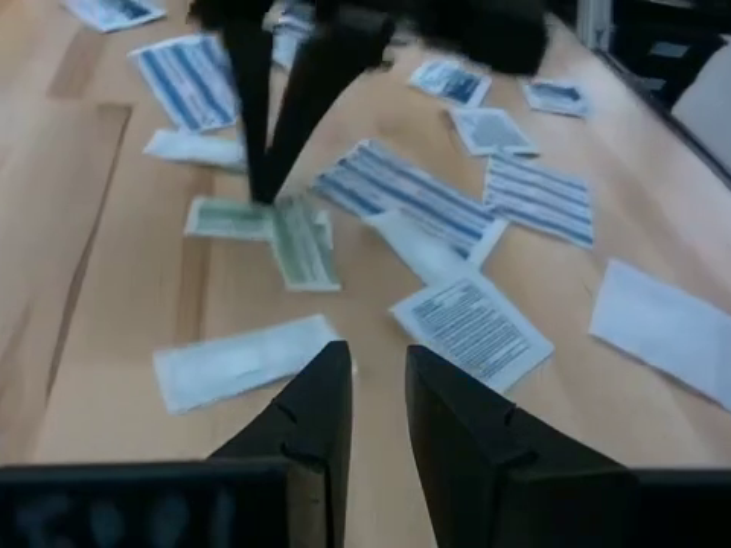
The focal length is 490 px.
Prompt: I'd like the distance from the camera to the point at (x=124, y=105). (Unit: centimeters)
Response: That's 24.5 centimeters.

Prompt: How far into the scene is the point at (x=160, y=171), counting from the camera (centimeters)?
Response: Somewhere near 21.8 centimeters.

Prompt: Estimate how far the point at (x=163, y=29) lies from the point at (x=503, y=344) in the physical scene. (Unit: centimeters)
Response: I'd say 28.4 centimeters.

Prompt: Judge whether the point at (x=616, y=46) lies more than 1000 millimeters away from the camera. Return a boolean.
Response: False

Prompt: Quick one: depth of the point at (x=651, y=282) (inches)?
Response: Around 9.5 inches.

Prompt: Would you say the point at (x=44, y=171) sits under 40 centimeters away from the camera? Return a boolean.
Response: True

